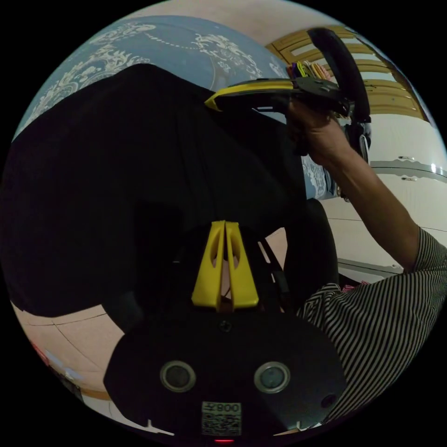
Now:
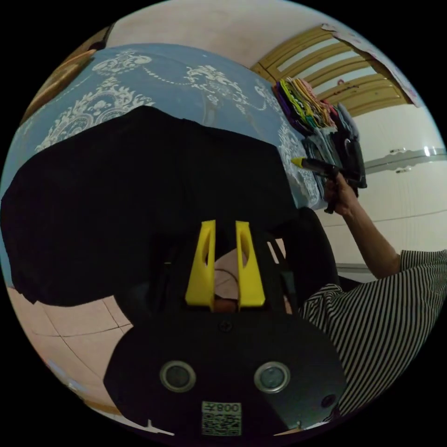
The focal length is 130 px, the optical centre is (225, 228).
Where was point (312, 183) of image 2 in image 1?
[320, 174]
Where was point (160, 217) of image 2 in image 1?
[147, 201]
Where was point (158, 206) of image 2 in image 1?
[144, 185]
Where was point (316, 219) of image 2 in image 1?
[322, 212]
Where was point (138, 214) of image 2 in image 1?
[117, 198]
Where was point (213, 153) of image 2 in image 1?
[222, 122]
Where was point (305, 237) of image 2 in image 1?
[310, 230]
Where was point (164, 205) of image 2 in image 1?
[153, 185]
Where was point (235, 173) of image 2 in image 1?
[247, 150]
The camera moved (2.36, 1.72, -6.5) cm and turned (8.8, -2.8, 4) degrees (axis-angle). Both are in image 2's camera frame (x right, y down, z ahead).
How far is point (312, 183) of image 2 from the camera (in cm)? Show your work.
Same point in image 1: (320, 174)
Lens distortion: too large to triangulate
Depth: about 71.3 cm
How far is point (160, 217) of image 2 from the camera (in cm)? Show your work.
Same point in image 1: (147, 201)
Lens distortion: too large to triangulate
Depth: about 24.0 cm
